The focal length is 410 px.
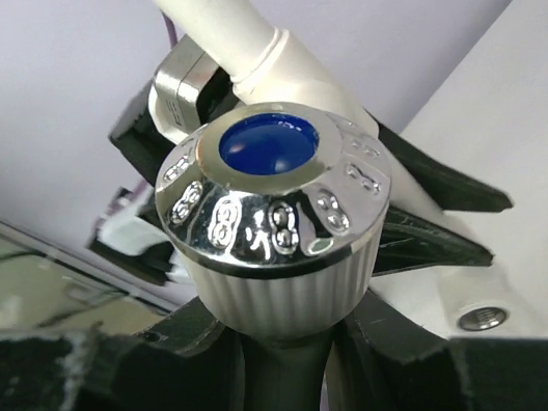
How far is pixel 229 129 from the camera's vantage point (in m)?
0.079

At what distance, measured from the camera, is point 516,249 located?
52.7 cm

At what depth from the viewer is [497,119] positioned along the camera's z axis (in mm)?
667

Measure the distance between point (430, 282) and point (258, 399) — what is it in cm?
56.2

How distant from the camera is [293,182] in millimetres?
65

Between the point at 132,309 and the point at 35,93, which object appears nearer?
the point at 35,93

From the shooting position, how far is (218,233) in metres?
0.066

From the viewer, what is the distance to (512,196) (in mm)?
573

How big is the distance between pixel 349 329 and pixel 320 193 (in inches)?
1.32

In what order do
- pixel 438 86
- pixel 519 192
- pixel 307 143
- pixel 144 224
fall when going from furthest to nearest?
pixel 438 86, pixel 519 192, pixel 144 224, pixel 307 143

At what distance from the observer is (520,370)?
3.2 cm

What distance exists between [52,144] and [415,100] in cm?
69.1

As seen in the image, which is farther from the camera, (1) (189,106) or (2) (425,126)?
(2) (425,126)

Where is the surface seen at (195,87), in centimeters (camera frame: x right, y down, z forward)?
(-3.4, -5.1, 17.7)

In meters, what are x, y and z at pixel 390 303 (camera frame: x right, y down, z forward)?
(0.183, 0.154, 0.623)

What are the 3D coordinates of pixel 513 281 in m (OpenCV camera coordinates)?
(0.310, 0.099, 0.507)

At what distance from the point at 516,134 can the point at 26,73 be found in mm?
745

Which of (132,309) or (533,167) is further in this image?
(132,309)

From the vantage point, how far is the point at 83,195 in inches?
27.02

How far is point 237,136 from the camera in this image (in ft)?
0.259

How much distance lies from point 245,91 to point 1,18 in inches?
23.56

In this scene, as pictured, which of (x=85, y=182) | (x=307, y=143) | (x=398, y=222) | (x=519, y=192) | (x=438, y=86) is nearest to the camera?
(x=307, y=143)

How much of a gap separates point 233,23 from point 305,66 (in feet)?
0.092
